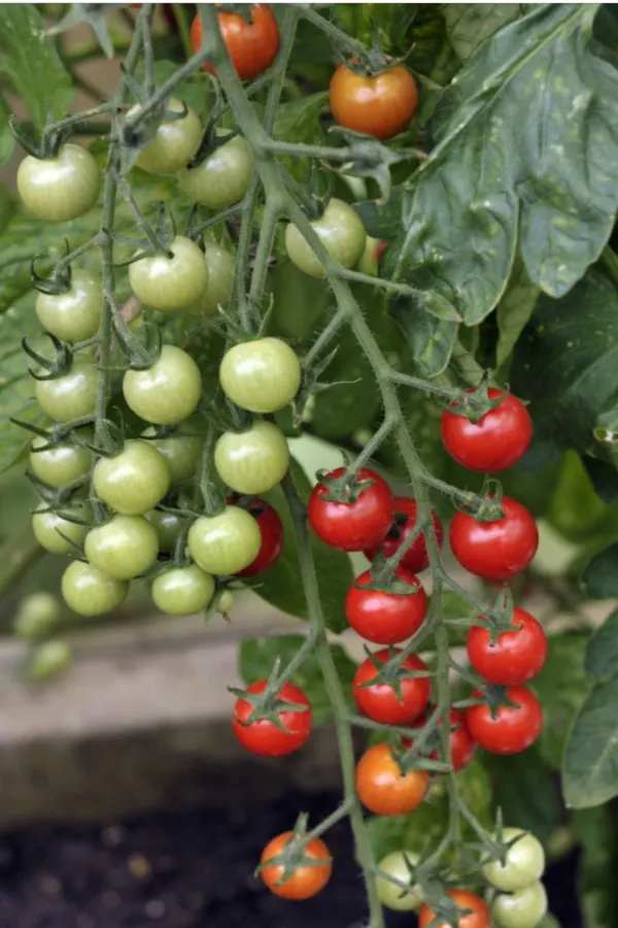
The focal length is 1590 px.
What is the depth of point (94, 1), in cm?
42.0
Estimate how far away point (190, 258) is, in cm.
46.2
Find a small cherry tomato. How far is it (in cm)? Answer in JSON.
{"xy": [373, 100], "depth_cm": 50.8}
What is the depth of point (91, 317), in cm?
49.4
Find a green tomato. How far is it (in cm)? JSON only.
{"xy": [332, 237], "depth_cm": 48.7}
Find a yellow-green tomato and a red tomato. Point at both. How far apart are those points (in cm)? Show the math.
Yellow-green tomato: pixel (60, 184), depth: about 47.5 cm
Red tomato: pixel (495, 541), depth: about 51.3 cm
Gap in the image plane: about 17.3 cm
Depth gap = 51.3 - 47.5 = 3.8 cm
Total distance = sqrt(gap in the image plane^2 + depth gap^2) = sqrt(17.3^2 + 3.8^2) = 17.7 cm
